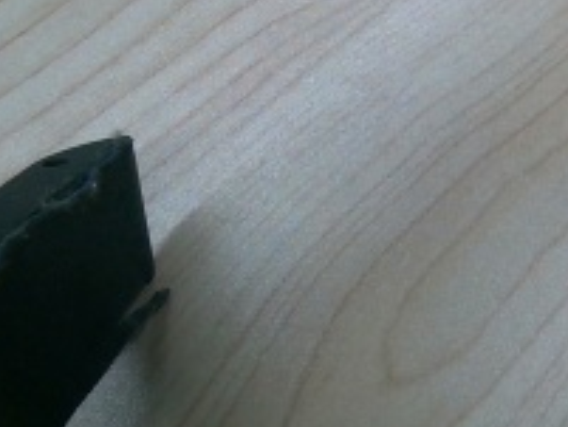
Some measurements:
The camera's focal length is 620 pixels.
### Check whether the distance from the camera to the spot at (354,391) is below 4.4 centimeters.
No.

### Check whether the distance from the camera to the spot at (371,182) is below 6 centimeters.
No.

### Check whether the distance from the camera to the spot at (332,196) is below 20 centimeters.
Yes.

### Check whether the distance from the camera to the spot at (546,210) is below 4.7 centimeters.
No.

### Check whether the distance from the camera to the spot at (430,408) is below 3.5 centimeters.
No.

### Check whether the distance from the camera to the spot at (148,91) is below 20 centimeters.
Yes.

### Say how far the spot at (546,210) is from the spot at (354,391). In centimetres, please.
4.1 centimeters.

